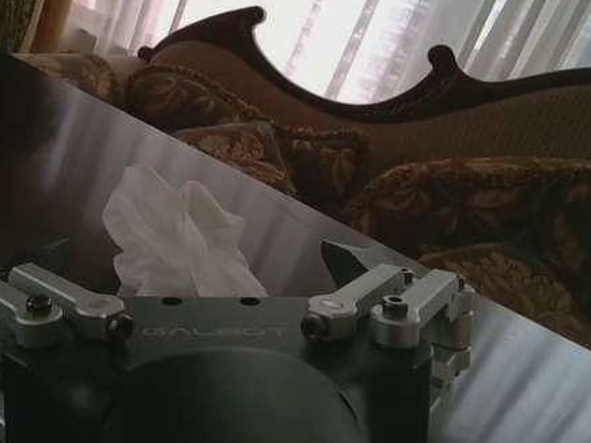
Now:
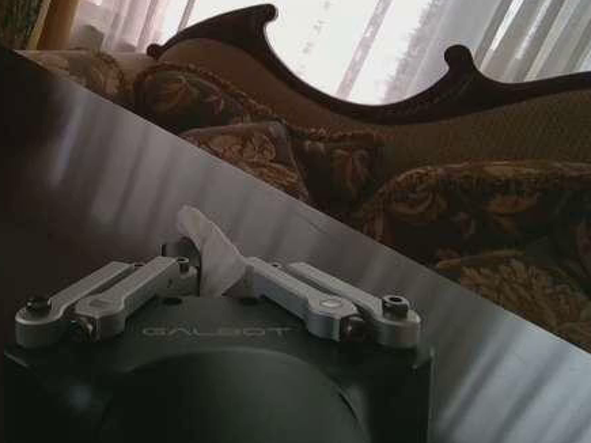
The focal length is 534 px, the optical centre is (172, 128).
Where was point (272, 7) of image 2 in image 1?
[260, 9]
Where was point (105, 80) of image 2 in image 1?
[96, 82]
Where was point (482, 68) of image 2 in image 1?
[467, 68]
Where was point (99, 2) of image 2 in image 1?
[92, 5]
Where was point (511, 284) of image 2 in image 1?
[491, 276]
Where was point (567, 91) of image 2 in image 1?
[546, 89]
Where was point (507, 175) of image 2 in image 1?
[488, 171]
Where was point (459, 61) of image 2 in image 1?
[442, 61]
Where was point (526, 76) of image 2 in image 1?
[509, 75]
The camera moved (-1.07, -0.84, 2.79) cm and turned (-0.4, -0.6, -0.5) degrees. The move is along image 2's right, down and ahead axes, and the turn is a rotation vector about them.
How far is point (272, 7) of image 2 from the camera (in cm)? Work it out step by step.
Same point in image 1: (260, 9)
Lens distortion: small
Without the rotation = (260, 9) rotated by (0.4, 0.6, 0.5) degrees = (267, 6)
Disparity in x = 267 - 272 = -5 px, too small to triangulate
Estimated depth ≈ 165.9 cm
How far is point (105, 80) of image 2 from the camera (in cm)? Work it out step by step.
Same point in image 1: (96, 82)
Lens distortion: small
Without the rotation = (96, 82) rotated by (0.4, 0.6, 0.5) degrees = (102, 78)
Disparity in x = 102 - 105 = -3 px, too small to triangulate
Estimated depth ≈ 145.4 cm
